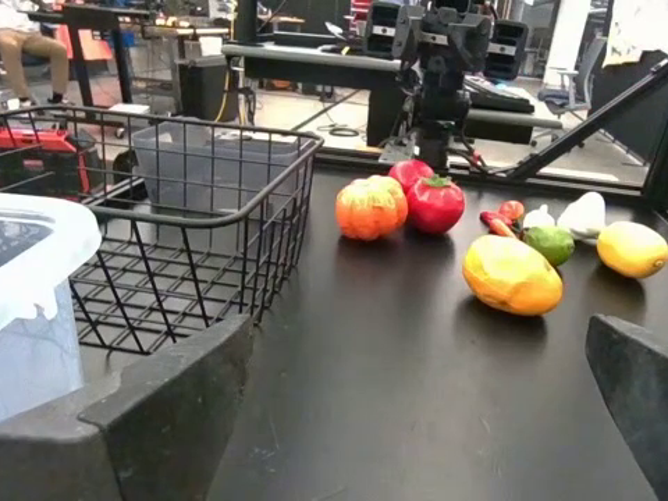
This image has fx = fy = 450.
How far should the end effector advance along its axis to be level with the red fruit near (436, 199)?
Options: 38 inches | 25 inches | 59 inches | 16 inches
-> 16 inches
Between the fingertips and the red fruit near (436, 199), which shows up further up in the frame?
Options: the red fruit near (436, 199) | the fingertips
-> the red fruit near (436, 199)
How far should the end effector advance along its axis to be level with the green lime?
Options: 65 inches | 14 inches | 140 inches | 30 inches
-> 14 inches
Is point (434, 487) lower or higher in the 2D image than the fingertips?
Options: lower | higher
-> lower
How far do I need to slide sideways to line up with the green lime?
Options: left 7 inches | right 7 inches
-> right 7 inches
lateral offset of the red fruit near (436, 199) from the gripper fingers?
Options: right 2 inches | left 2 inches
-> right 2 inches
